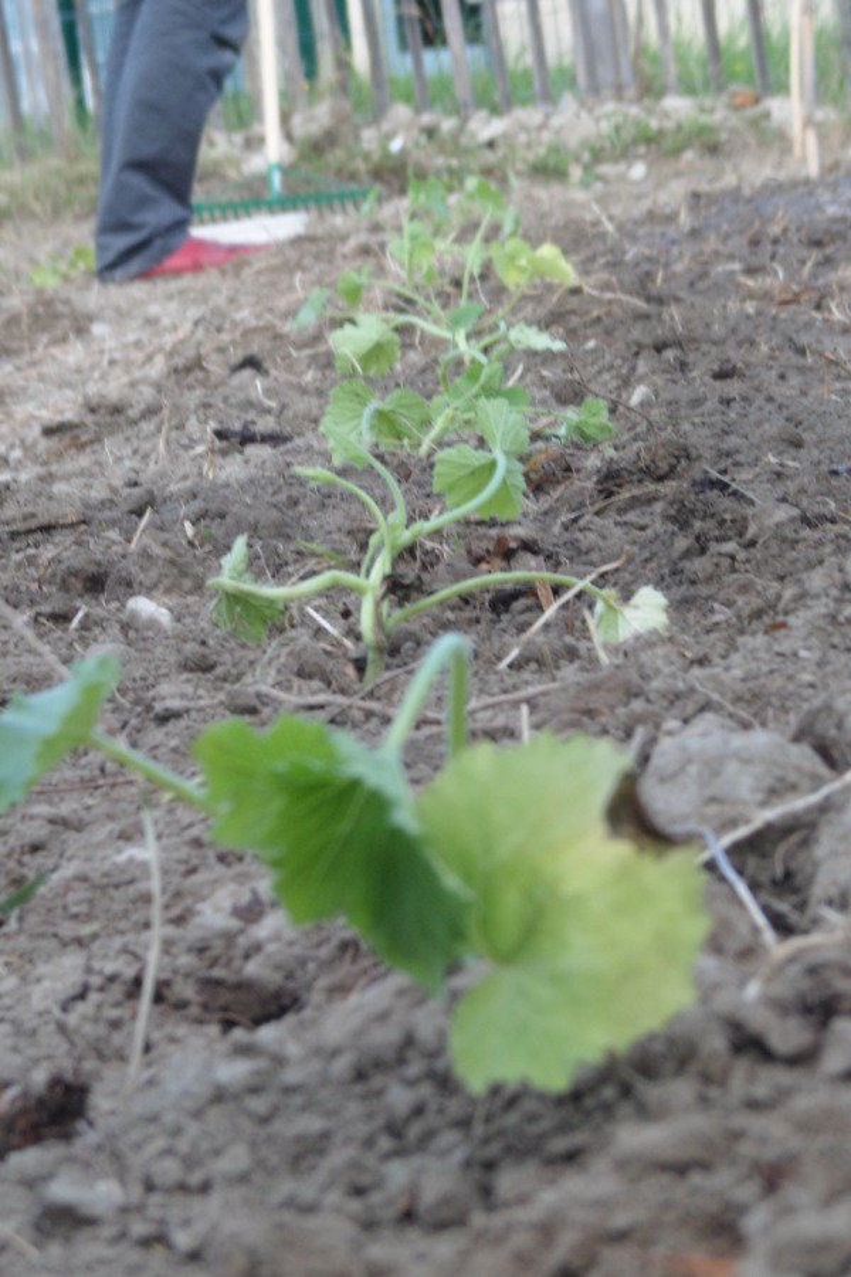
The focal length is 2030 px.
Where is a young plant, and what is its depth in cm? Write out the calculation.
Pixel: (396, 535)
Edges: (209, 582), (655, 590)
Span in the image = sqrt((655 - 209)**2 + (590 - 582)**2) = 446 px
Actual span ~ 20.7 cm
Depth = focal length * actual span / span in the image = 2030 * 20.7 / 446 = 94.2 cm
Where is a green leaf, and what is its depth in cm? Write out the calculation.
Pixel: (559, 913)
Edges: (528, 748), (585, 1063)
Span in the image = sqrt((585 - 528)**2 + (1063 - 748)**2) = 320 px
Actual span ~ 9.2 cm
Depth = focal length * actual span / span in the image = 2030 * 9.2 / 320 = 58.4 cm
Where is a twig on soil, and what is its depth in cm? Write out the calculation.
Pixel: (151, 949)
Edges: (134, 1086), (148, 810)
Span in the image = sqrt((148 - 134)**2 + (1086 - 810)**2) = 276 px
Actual span ~ 9.2 cm
Depth = focal length * actual span / span in the image = 2030 * 9.2 / 276 = 67.7 cm
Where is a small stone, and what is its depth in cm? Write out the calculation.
Pixel: (722, 776)
Edges: (638, 791), (820, 759)
Span in the image = sqrt((820 - 638)**2 + (791 - 759)**2) = 185 px
Actual span ~ 6.6 cm
Depth = focal length * actual span / span in the image = 2030 * 6.6 / 185 = 72.4 cm
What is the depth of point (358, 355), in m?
1.207
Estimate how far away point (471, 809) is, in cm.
59.7
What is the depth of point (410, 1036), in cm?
63.2
